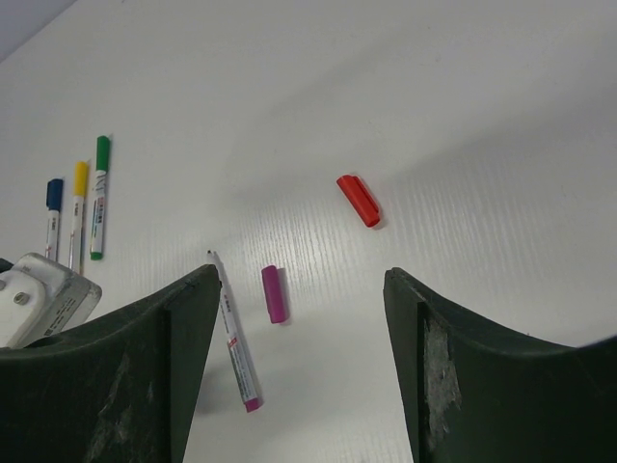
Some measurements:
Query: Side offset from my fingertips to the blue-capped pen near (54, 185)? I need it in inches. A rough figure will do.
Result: left: 12
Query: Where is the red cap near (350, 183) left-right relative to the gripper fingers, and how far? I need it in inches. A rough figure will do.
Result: right: 1
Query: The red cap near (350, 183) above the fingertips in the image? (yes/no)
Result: Yes.
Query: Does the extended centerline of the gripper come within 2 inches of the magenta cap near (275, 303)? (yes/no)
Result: No.
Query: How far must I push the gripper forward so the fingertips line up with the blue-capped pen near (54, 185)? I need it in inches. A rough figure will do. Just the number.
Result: 10
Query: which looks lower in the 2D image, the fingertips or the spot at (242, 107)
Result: The fingertips.
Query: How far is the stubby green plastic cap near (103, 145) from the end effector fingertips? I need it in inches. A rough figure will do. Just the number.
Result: 15
